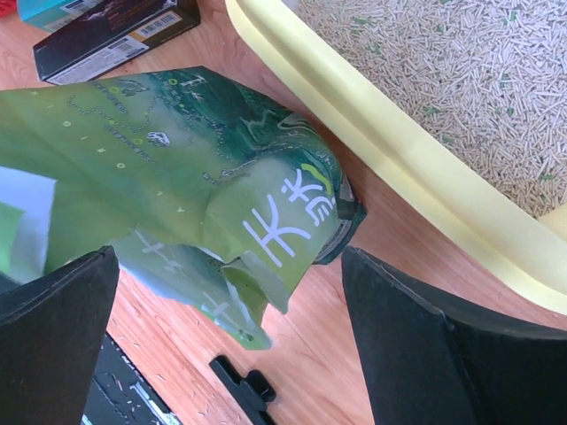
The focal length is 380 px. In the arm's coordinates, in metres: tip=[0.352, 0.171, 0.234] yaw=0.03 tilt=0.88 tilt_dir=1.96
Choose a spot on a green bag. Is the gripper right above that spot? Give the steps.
Green bag: pixel (159, 164)
Going straight down, the gripper lands at: (237, 247)
Error right in the image ≈ -0.054 m
Error up in the image ≈ 0.040 m
Image right, in the arm's axes = (cos(yaw), sin(yaw)) = (cos(0.03), sin(0.03)) = (1.000, 0.030)
Image up, in the arm's axes = (-sin(yaw), cos(yaw)) = (-0.030, 1.000)
Move = error right * image right + error up * image up = -0.054 * (1.000, 0.030) + 0.040 * (-0.030, 1.000) = (-0.055, 0.038) m
Target = tip + move = (0.352, 0.171) + (-0.055, 0.038) = (0.297, 0.209) m
Length of the move = sqrt((-0.055)^2 + 0.038^2) = 0.067 m
Lined up (within 0.02 m)? 0.067 >= 0.02, so no
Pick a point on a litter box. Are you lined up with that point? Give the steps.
Litter box: pixel (544, 252)
Going straight down, the gripper lands at: (237, 247)
Error right in the image ≈ 0.137 m
Error up in the image ≈ -0.009 m
Image right, in the arm's axes = (cos(yaw), sin(yaw)) = (cos(0.03), sin(0.03)) = (1.000, 0.030)
Image up, in the arm's axes = (-sin(yaw), cos(yaw)) = (-0.030, 1.000)
Move = error right * image right + error up * image up = 0.137 * (1.000, 0.030) + (-0.009) * (-0.030, 1.000) = (0.137, -0.005) m
Target = tip + move = (0.352, 0.171) + (0.137, -0.005) = (0.489, 0.166) m
Length of the move = sqrt(0.137^2 + (-0.005)^2) = 0.137 m
Lined up (within 0.02 m)? 0.137 >= 0.02, so no
